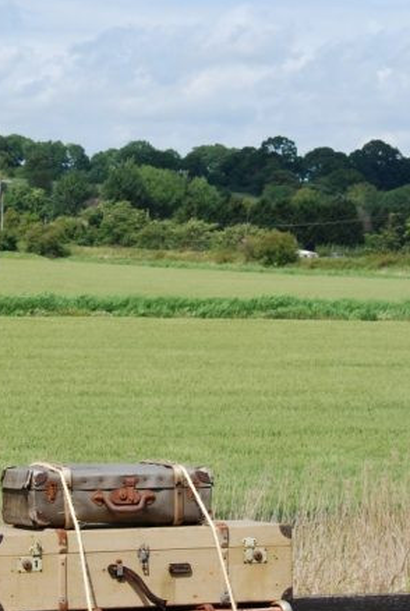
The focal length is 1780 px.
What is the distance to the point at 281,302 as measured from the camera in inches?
2909

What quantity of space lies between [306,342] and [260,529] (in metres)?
50.7

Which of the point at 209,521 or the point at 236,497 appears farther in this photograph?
the point at 236,497

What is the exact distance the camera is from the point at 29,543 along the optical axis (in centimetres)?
586

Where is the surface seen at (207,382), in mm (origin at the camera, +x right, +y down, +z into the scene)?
(48, 1818, 41710)

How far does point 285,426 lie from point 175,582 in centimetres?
2702

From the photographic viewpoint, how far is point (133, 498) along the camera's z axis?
6.15 metres

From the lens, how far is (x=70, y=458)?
25.9m

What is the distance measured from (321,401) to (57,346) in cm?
1529

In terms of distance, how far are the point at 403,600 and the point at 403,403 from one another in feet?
104

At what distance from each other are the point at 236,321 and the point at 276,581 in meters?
60.6

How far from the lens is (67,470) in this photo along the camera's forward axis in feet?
19.9

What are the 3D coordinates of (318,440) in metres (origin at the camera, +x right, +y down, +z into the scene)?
(1.97, 2.34, 30.95)

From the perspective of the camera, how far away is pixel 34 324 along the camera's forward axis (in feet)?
198

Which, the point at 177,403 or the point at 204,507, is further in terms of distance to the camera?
the point at 177,403

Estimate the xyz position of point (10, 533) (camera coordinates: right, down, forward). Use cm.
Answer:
(-65, 76, 590)

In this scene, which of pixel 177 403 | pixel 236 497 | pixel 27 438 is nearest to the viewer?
pixel 236 497

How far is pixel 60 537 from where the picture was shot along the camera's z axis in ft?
19.4

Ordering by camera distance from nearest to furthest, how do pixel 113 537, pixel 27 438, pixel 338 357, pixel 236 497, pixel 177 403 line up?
pixel 113 537, pixel 236 497, pixel 27 438, pixel 177 403, pixel 338 357

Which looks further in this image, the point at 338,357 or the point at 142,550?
the point at 338,357

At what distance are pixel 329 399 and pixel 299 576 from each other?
85.7ft

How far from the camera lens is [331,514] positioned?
1703 centimetres

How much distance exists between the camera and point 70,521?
6.04 meters
